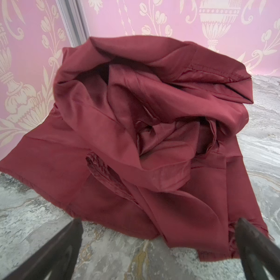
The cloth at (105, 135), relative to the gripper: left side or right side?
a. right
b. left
b.
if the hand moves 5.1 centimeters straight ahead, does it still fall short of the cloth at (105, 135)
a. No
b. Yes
a.
